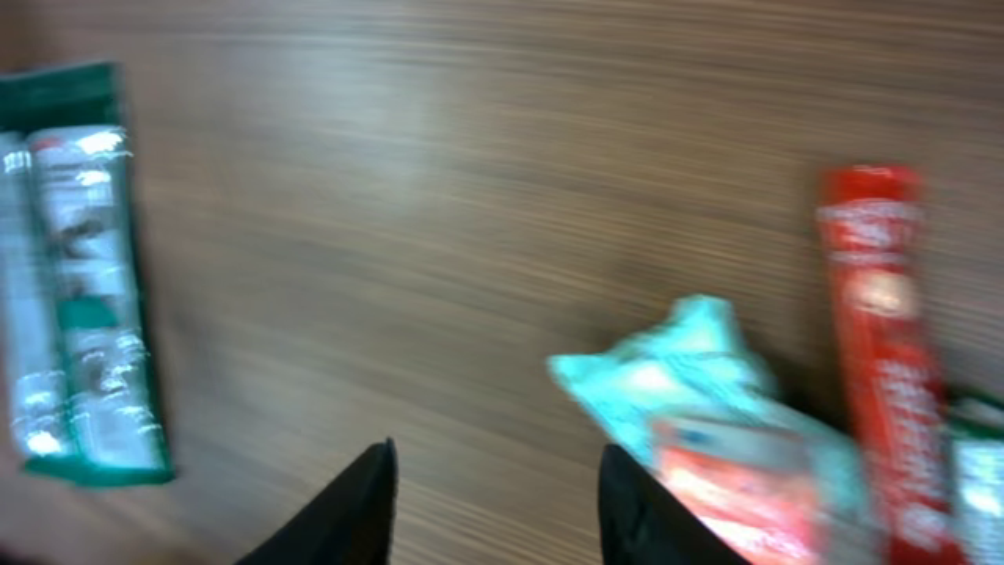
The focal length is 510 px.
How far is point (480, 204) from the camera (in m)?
0.256
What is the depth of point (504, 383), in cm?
26.7
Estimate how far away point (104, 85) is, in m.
0.321
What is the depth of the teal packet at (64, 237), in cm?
35.7
